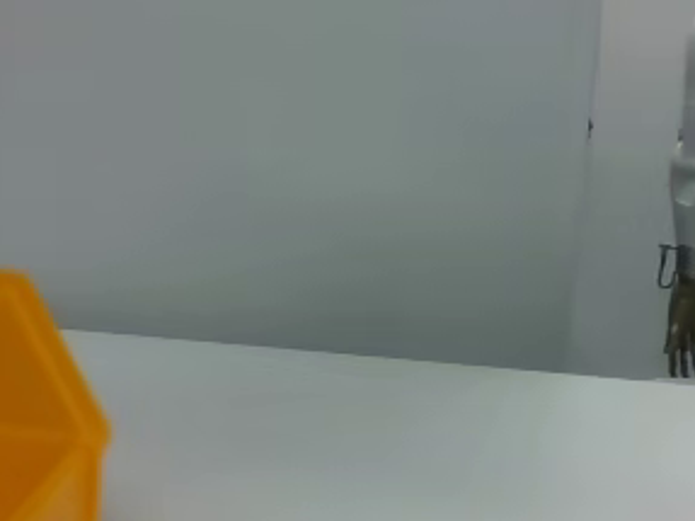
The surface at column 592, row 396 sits 32 inches from the camera.
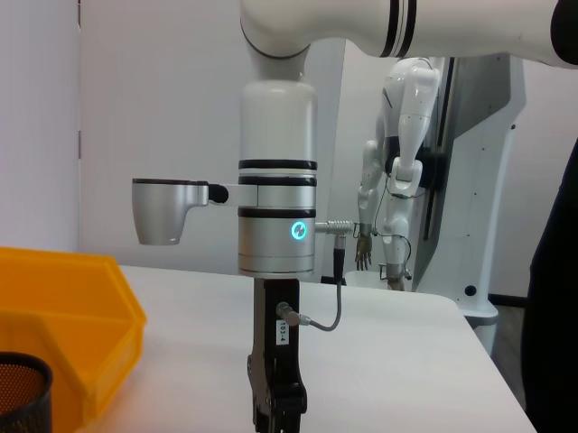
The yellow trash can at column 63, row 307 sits 21 inches from the camera.
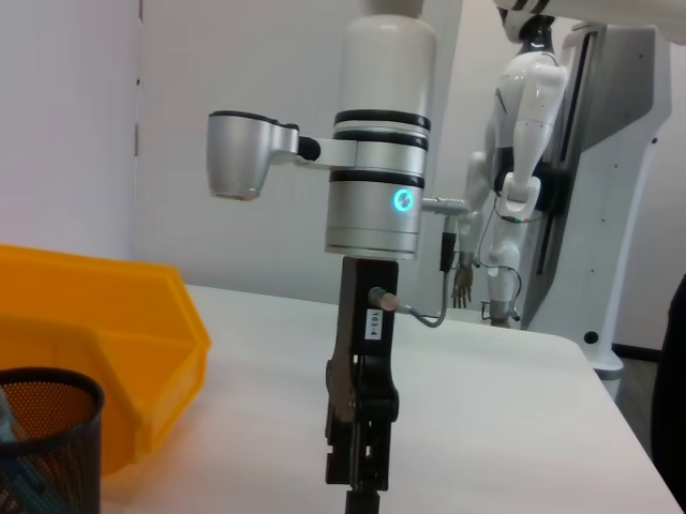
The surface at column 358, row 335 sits 13 inches from the camera.
